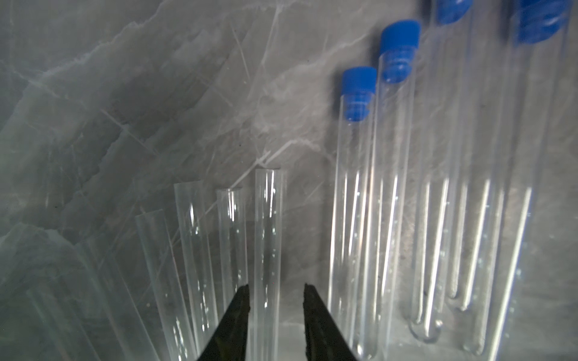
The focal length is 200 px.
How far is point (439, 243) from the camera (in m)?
0.101
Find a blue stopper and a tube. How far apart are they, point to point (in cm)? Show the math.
Blue stopper: at (400, 35), depth ~ 8.7 cm
Tube: at (151, 224), depth ~ 13.4 cm
Offset in the image plane ~ 16.3 cm
Depth offset = 13.4 - 8.7 = 4.7 cm
Total distance = sqrt(offset in the image plane**2 + depth offset**2) = sqrt(16.3**2 + 4.7**2) = 17.0 cm
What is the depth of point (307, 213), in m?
0.113
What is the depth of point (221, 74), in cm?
11.7
